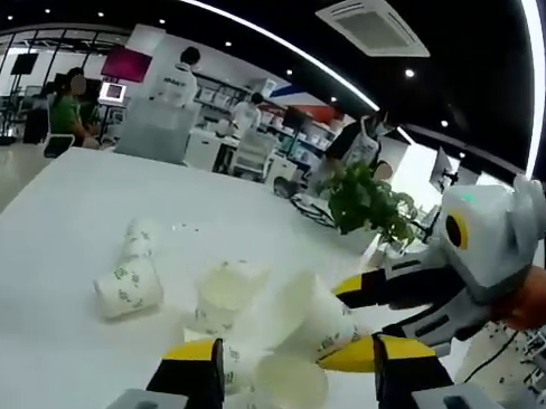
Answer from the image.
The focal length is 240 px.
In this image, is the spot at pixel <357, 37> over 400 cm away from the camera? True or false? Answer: False.
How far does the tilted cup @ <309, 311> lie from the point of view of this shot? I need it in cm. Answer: Estimated at 15.7 cm.
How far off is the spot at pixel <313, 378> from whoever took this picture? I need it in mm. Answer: Around 172 mm.
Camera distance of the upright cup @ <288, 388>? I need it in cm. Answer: Roughly 16.2 cm.
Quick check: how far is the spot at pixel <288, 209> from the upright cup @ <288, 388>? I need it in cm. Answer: ~88.6 cm
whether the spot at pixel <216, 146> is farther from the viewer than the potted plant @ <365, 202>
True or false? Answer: True.
